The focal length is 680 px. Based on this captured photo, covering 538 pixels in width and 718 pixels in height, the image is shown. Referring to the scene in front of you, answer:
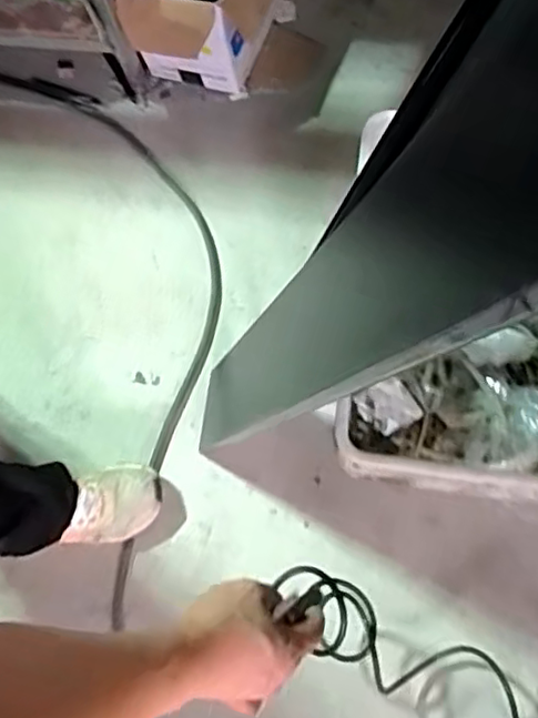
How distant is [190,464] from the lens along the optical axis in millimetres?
1156

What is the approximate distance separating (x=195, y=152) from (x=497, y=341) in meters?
0.688

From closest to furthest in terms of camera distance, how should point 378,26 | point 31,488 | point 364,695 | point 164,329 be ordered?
point 31,488, point 364,695, point 164,329, point 378,26

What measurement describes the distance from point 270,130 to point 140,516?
0.760m

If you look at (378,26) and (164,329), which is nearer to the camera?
(164,329)

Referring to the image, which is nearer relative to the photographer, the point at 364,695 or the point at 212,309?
the point at 364,695

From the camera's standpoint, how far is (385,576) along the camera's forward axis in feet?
3.626

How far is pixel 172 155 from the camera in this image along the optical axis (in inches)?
52.31

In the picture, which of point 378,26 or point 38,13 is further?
point 378,26

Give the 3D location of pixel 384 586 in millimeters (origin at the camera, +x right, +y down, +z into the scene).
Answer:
(177, 338, 1103)

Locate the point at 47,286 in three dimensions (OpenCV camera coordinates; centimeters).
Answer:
(-42.6, -14.5, 128.7)

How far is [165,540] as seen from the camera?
1133mm

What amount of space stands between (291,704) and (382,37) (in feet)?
4.153

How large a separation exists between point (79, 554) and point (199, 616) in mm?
655

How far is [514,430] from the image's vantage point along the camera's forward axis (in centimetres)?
110.6

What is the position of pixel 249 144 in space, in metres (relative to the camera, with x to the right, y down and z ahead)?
(-0.041, -0.438, 1.319)

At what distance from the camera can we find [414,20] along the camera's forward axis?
4.490ft

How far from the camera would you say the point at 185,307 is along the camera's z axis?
1247mm

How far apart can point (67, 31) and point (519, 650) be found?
1.312 metres

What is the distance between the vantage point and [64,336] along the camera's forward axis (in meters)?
1.250

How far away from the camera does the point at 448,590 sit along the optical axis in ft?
3.605

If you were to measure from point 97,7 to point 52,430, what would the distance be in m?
0.754

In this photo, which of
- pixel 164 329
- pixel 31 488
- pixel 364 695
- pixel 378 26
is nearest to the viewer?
pixel 31 488
